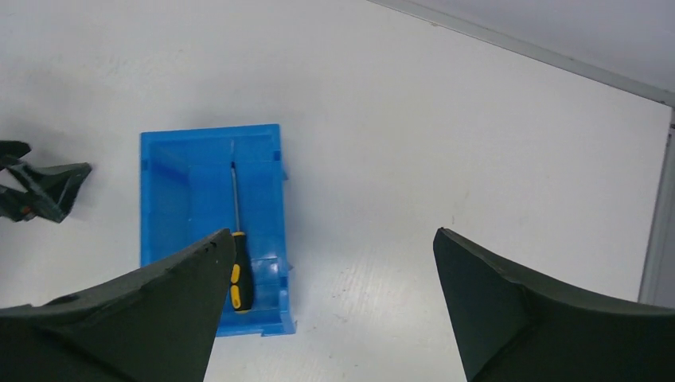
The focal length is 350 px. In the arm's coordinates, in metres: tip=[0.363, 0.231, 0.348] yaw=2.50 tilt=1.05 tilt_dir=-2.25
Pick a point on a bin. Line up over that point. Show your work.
Bin: at (151, 206)
Where the gripper would land: (322, 245)
Gap right in the picture ≈ -0.183 m
Gap up in the picture ≈ 0.038 m
Picture right, in the arm's axes = (cos(yaw), sin(yaw)) = (cos(2.50), sin(2.50)) = (-0.801, 0.598)
Picture up, in the arm's axes = (-sin(yaw), cos(yaw)) = (-0.598, -0.801)
Move = gap right · picture right + gap up · picture up = -0.183 · (-0.801, 0.598) + 0.038 · (-0.598, -0.801) = (0.124, -0.140) m
Target = tip + move = (0.363, 0.231) + (0.124, -0.140) = (0.487, 0.091) m
Distance to move = √(0.124² + (-0.140)²) = 0.187 m
Lined up before moving (within 0.02 m)? 0.187 ≥ 0.02, so no
